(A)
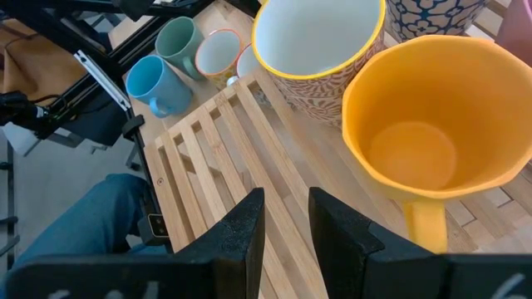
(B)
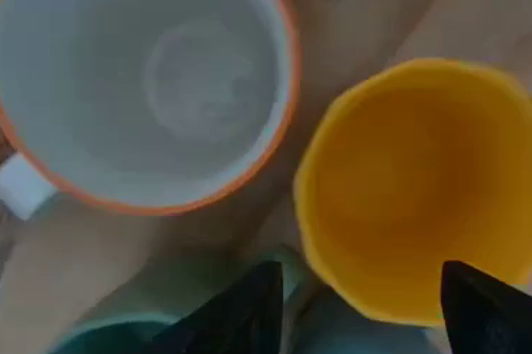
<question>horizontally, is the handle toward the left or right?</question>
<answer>left</answer>
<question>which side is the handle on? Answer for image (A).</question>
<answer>right</answer>
